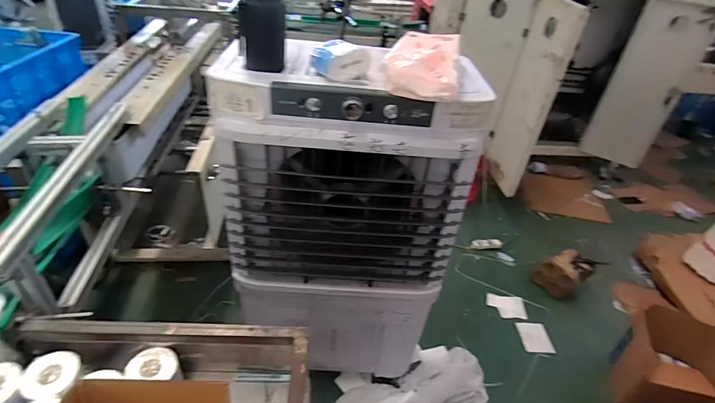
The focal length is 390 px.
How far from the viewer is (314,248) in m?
1.238

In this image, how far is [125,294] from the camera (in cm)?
210.8

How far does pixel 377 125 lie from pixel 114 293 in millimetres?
1919

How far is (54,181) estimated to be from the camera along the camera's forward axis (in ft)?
3.326

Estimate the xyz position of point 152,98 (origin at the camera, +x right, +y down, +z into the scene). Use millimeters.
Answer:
(-798, -400, 1538)

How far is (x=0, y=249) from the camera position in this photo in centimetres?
80.8

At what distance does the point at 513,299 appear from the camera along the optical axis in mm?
2219

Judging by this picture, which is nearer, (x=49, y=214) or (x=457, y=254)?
(x=49, y=214)

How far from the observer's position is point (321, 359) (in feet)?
5.028

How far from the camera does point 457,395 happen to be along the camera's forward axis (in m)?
1.755

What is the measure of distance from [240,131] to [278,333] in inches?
19.16

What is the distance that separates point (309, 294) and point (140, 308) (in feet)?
3.713

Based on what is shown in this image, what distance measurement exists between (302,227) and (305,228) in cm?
1.2

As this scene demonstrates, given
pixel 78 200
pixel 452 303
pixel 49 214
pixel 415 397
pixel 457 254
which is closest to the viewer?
pixel 49 214

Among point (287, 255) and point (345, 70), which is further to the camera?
point (287, 255)

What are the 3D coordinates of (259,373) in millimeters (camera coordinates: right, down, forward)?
(-240, 421, 967)

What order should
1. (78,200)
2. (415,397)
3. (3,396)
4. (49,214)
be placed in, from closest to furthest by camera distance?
(3,396), (49,214), (78,200), (415,397)

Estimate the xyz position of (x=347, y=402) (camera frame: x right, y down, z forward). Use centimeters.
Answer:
(-4.1, 84.5, 165.6)

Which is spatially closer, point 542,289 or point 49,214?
point 49,214

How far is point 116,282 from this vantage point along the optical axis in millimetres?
2177

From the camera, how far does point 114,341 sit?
89.7cm

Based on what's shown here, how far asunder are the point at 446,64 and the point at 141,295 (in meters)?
1.954

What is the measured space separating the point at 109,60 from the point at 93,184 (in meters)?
0.917
